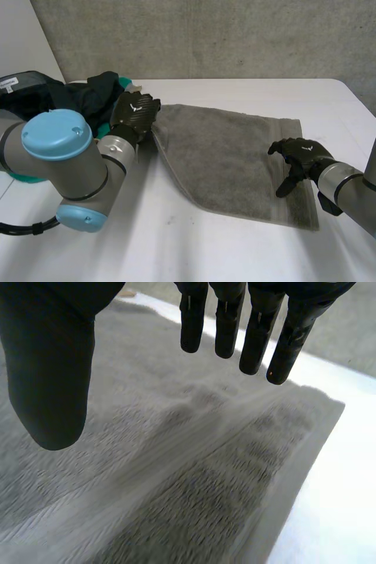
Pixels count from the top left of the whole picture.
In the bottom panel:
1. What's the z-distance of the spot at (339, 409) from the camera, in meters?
0.334 m
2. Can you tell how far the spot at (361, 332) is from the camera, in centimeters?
53.1 cm
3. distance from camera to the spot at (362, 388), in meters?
0.453 m
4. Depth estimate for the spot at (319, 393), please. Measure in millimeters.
369 mm
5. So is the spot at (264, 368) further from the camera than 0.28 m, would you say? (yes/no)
yes
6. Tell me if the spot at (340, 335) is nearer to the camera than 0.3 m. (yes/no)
no
